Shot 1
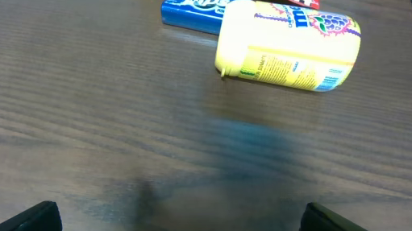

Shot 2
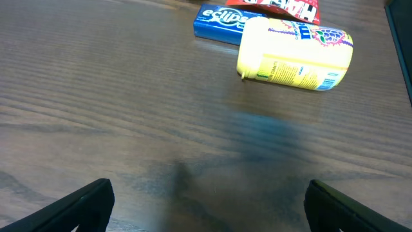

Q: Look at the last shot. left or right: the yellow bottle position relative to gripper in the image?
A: right
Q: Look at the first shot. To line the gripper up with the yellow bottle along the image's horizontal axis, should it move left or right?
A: right
